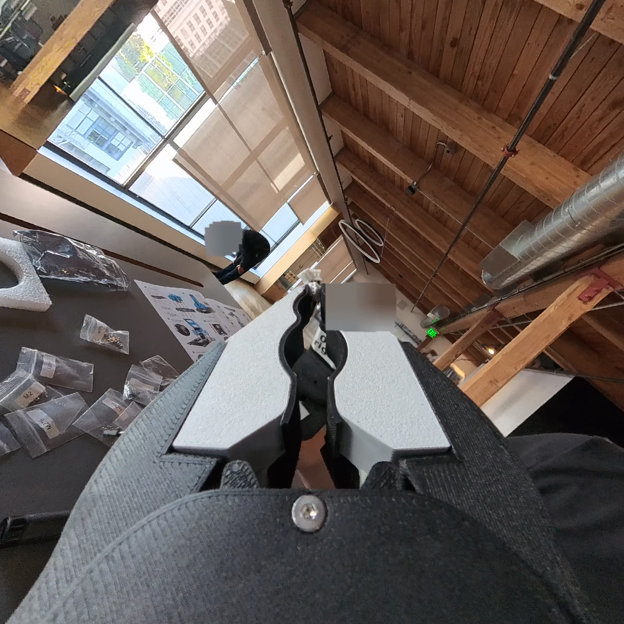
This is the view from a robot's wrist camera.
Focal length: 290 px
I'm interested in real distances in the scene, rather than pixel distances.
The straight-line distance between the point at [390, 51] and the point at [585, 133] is 1.96 meters.
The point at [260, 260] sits 4.17 meters from the camera.
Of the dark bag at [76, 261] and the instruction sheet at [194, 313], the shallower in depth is the dark bag.
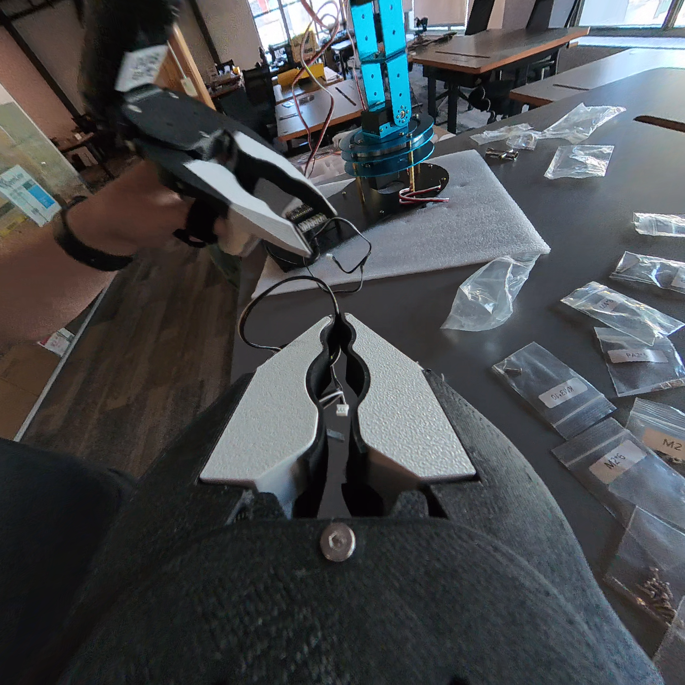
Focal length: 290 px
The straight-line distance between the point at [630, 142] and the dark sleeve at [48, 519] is 0.75 meters.
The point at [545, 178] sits 0.36 meters from the camera.
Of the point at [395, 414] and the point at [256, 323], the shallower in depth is the point at [395, 414].
